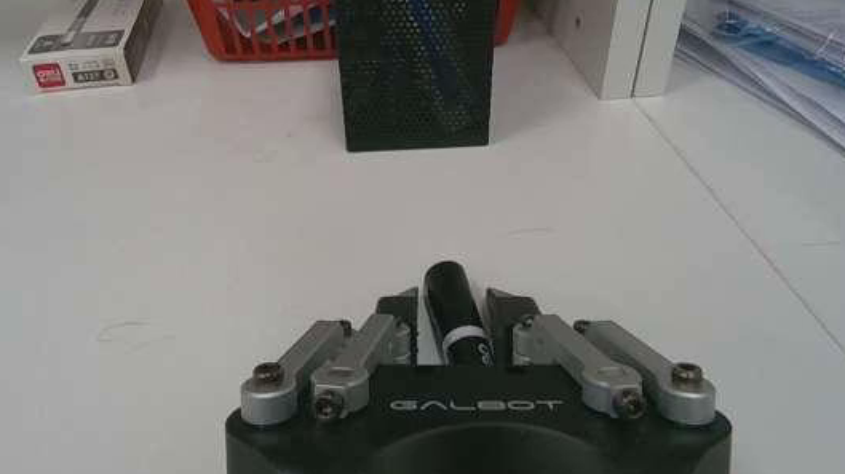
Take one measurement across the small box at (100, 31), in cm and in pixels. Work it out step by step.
Physical size ≈ 7.1 cm
Opposite edges: (33, 38), (153, 27)
Size in pixels = √((153 - 33)² + (38 - 27)²) = 121 px
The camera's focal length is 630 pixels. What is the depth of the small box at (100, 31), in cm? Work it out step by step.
Distance = focal length · physical size / size in pixels = 630 · 7.1 / 121 = 37.0 cm
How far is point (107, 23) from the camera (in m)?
0.39
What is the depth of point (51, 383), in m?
0.20
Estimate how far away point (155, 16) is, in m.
0.45
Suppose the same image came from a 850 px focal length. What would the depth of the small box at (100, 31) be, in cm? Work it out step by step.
Distance = focal length · physical size / size in pixels = 850 · 7.1 / 121 = 49.9 cm
